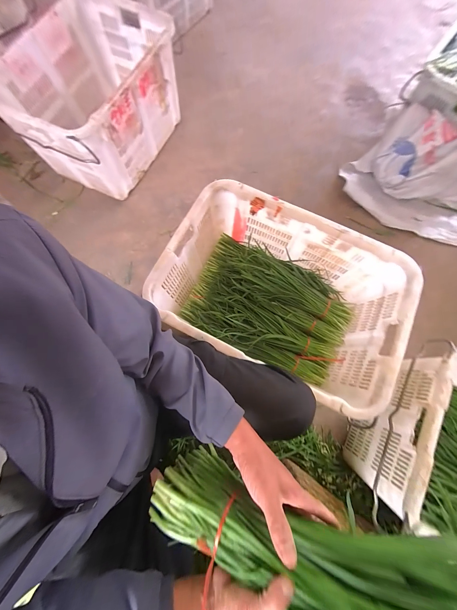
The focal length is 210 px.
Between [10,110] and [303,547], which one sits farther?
[10,110]

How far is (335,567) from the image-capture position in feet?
0.813

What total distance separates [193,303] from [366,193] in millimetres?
1031

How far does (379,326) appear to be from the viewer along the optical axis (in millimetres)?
650

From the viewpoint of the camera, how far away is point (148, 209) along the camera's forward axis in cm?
101.4

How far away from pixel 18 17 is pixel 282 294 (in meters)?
1.465

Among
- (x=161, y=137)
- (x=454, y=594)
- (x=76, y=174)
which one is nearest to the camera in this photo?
(x=454, y=594)

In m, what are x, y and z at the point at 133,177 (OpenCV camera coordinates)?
(-0.440, -0.591, 0.995)

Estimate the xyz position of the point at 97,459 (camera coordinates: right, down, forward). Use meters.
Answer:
(-0.146, 0.172, 0.239)

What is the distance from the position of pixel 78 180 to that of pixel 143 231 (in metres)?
0.387

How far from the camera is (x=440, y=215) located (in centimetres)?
106.7

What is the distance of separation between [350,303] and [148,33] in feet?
4.404

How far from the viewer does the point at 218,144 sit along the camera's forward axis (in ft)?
3.955

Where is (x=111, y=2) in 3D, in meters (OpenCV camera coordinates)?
(-0.430, -1.109, 0.788)

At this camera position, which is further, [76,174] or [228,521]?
[76,174]

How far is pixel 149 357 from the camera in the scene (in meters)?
0.362

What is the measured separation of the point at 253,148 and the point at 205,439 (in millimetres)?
1397

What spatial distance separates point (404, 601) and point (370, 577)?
2.9 centimetres

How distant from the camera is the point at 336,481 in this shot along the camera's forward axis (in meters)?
0.746

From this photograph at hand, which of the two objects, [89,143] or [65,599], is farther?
[89,143]

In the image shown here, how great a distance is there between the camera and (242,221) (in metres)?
0.775

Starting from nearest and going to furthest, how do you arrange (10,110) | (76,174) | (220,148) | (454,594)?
(454,594) < (10,110) < (76,174) < (220,148)

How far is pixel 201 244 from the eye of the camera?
0.764 metres
